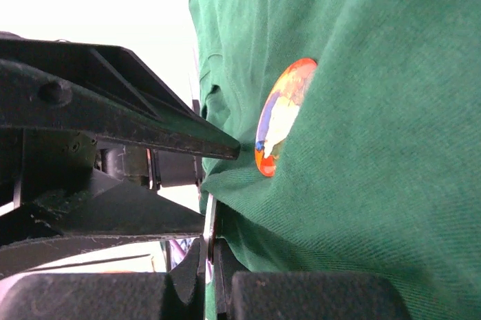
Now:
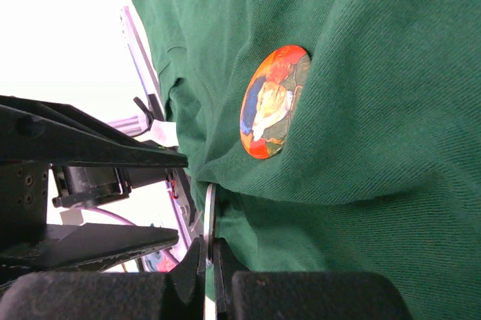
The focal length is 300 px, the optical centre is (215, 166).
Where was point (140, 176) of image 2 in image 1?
[171, 175]
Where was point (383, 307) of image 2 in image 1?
on the gripper
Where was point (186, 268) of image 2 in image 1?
on the gripper
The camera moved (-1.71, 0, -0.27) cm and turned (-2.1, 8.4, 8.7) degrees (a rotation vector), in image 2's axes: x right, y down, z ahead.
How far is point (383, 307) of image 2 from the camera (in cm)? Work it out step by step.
In image 1: it moves with the camera, so can't triangulate
Depth by eye ≈ 3.1 cm
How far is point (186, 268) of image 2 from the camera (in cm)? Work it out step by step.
In image 1: it moves with the camera, so can't triangulate
Depth by eye ≈ 9.4 cm
